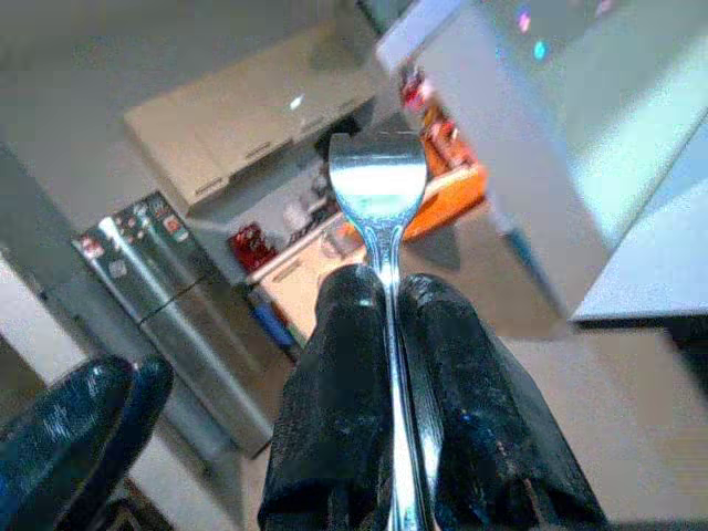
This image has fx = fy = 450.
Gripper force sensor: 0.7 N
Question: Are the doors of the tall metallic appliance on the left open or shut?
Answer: Shut

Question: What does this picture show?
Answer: A shiny metal fork is held upright between black gripper fingers, with a tilted view of a kitchen behind it.

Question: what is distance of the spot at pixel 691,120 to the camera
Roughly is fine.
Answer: The camera is separated from the spot at pixel 691,120 by 509 mm.

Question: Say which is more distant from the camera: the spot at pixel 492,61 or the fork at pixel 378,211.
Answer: Of the spot at pixel 492,61 and the fork at pixel 378,211, the camera is farther from the spot at pixel 492,61.

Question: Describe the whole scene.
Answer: Black gripper fingers hold a silver fork in the foreground. Behind it is a blurry, tilted kitchen with pale cabinets, a cluttered counter and a metallic fridge with small items stuck on its front. A pale wall or partition and a white surface are on the right.

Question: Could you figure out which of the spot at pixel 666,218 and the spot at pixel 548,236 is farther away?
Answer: Looking at the spot at pixel 666,218 and the spot at pixel 548,236, the one further back is the spot at pixel 548,236.

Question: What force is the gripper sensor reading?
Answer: The gripper force sensor reads 0.7 N.

